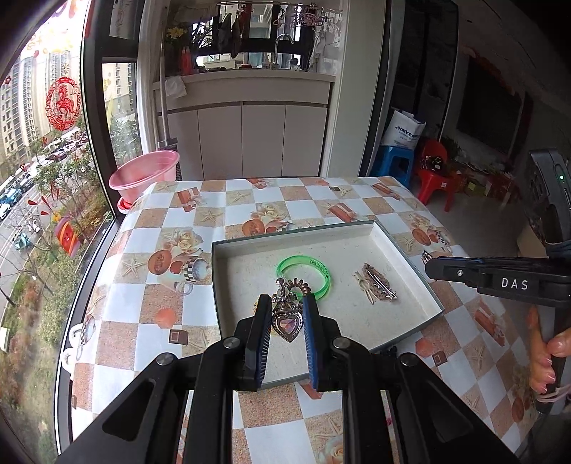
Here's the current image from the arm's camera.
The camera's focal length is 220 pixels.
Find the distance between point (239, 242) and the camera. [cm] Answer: 32.8 centimetres
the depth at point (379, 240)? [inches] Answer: 15.0 inches
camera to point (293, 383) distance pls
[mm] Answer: 209 millimetres
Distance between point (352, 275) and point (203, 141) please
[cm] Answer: 138.7 centimetres
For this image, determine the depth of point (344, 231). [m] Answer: 0.380 metres
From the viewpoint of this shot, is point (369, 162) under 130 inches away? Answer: yep
